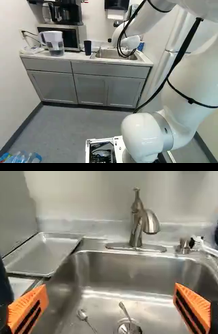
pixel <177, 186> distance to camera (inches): 25.9
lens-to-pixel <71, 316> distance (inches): 25.2
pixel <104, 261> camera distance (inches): 27.6
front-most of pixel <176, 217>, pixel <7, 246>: pixel <7, 246>
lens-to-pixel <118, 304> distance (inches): 27.7
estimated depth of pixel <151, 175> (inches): 25.7
